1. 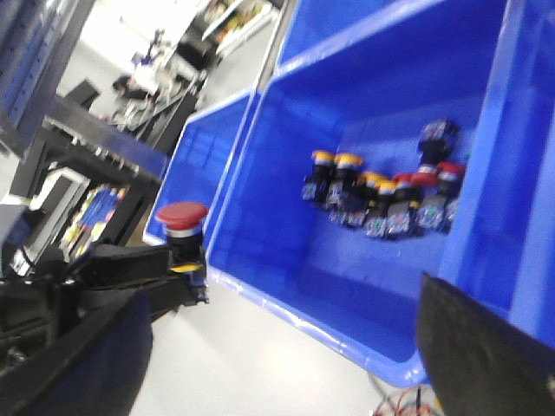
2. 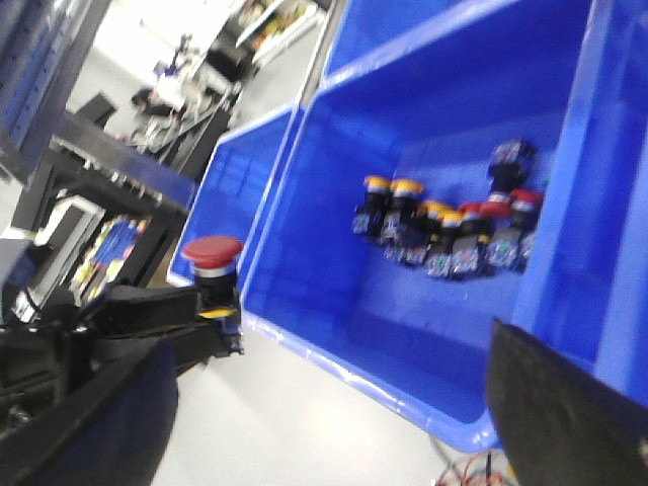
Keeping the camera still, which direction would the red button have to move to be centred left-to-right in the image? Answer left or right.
right
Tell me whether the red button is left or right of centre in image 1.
left
